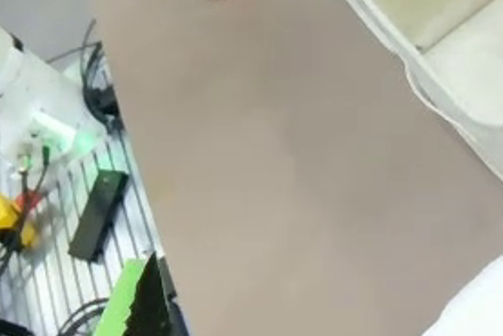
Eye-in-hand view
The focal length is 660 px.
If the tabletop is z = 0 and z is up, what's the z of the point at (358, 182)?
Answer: Around 0.000 metres
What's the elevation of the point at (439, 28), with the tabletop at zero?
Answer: Around 0.021 metres
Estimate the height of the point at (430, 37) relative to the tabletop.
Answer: Around 0.016 metres
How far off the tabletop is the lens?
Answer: Around 0.535 metres
